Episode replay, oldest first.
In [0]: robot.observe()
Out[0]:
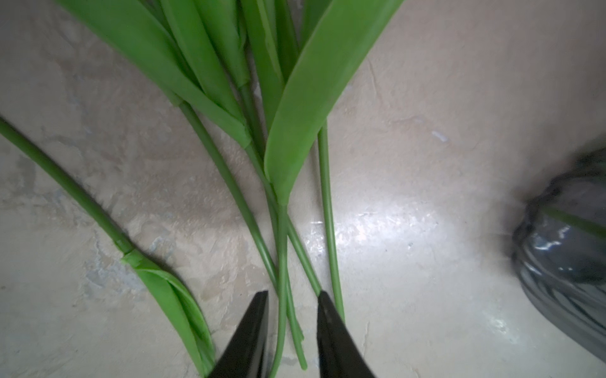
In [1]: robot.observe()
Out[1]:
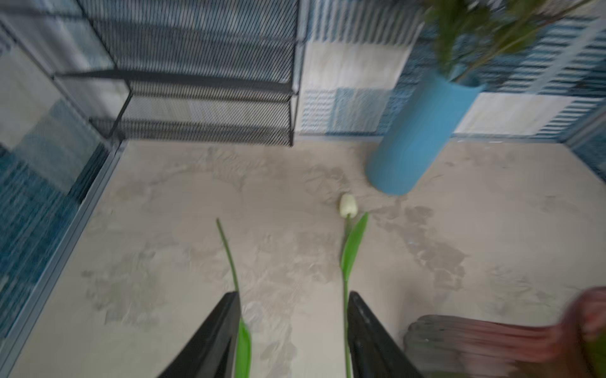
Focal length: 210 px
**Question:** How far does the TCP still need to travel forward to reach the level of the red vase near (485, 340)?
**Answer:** 4.9 cm

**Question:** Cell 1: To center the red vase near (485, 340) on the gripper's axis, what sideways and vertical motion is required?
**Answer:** right by 18.0 cm / down by 12.0 cm

